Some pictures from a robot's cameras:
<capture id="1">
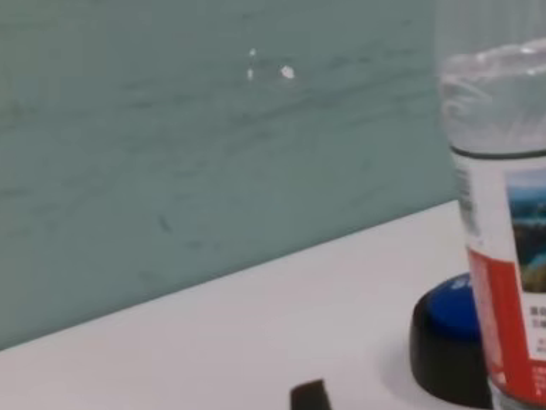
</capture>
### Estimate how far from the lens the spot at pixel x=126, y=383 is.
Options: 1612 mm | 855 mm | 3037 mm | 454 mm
454 mm

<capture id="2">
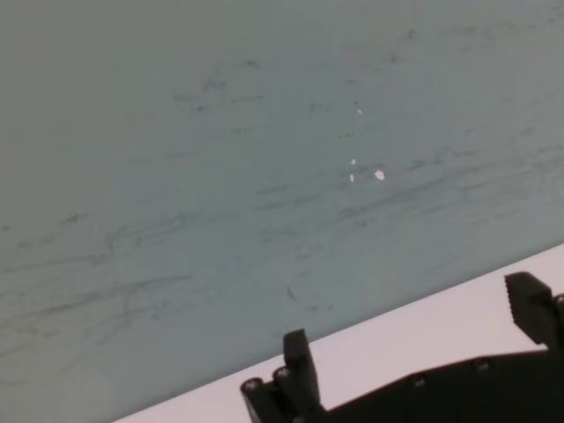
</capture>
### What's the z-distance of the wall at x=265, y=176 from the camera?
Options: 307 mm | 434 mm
434 mm

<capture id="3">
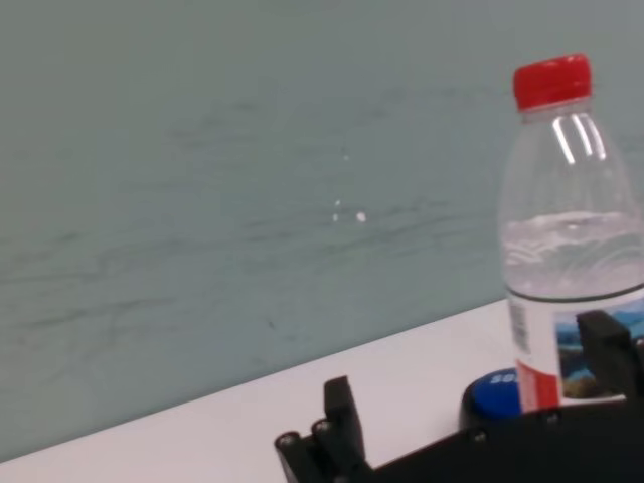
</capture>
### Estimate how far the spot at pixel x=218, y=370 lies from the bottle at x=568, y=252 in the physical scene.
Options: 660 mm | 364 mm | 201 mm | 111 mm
364 mm

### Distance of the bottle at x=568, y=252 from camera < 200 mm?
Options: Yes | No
No

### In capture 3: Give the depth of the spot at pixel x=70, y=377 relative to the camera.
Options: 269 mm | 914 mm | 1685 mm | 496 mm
496 mm

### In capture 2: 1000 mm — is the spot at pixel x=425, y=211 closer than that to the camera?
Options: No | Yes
Yes

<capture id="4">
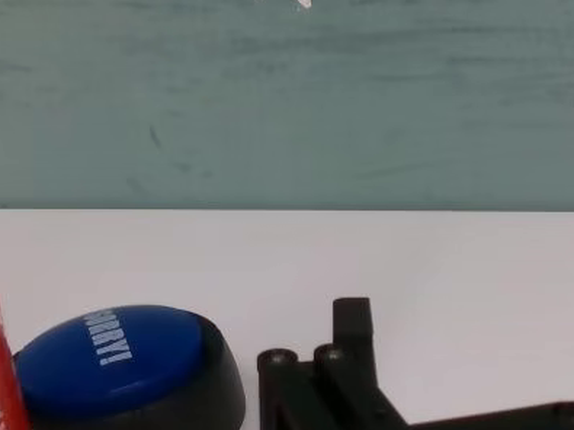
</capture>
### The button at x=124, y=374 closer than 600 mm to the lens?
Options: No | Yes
Yes

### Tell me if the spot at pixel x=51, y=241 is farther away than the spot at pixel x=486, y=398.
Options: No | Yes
Yes

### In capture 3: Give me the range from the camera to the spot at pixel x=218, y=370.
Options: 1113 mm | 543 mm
543 mm

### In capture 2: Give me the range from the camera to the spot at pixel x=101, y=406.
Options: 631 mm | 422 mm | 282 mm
422 mm

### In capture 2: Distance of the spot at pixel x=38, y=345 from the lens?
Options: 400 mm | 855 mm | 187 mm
400 mm

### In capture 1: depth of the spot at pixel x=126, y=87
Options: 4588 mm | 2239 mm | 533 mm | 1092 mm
533 mm

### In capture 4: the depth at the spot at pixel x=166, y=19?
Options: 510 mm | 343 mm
510 mm

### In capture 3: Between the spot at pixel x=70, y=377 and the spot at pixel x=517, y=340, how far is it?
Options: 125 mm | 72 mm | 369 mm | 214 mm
369 mm

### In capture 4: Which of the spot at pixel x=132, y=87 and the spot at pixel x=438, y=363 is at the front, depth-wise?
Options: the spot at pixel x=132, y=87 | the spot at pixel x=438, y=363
the spot at pixel x=438, y=363

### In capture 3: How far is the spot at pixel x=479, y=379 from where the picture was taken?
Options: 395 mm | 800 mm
395 mm

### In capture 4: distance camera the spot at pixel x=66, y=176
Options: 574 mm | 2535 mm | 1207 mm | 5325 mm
574 mm

